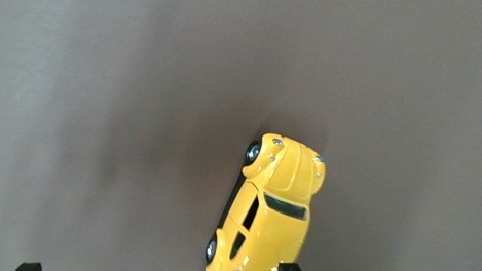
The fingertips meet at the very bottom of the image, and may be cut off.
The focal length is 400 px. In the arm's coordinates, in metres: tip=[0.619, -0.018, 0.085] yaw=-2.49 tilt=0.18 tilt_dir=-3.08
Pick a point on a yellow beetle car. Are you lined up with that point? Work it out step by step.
Yellow beetle car: at (261, 230)
Where the gripper would land: (148, 190)
Error right in the picture ≈ 0.063 m
Error up in the picture ≈ -0.016 m
Picture right, in the arm's axes = (cos(yaw), sin(yaw)) = (cos(-2.49), sin(-2.49)) = (-0.795, -0.606)
Picture up, in the arm's axes = (-sin(yaw), cos(yaw)) = (0.606, -0.795)
Move = error right × picture right + error up × picture up = 0.063 × (-0.795, -0.606) + (-0.016) × (0.606, -0.795) = (-0.060, -0.025) m
Target = tip + move = (0.619, -0.018) + (-0.060, -0.025) = (0.559, -0.043) m
Length of the move = √((-0.060)² + (-0.025)²) = 0.065 m
Lined up (within 0.02 m)? 0.065 ≥ 0.02, so no
